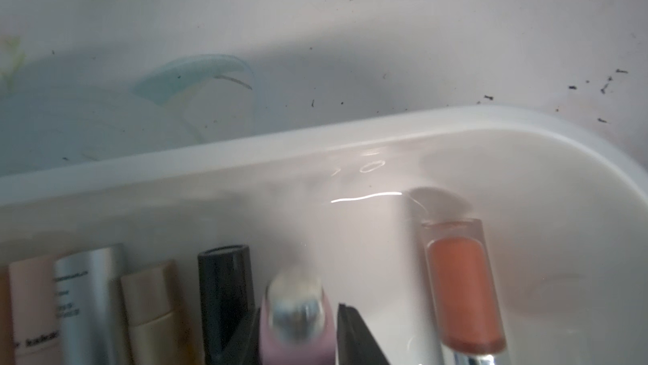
the white storage box @ [323, 195] offset from fingertips along pointing direction (inches): 1.5
jaw tip to the lipstick @ [476, 358] distance (inches): 2.7
the white storage box @ [323, 195] lateral offset from the jaws (inches; positive means right): 0.4
TCP vertical move in camera frame for the white storage box @ [323, 195]: up
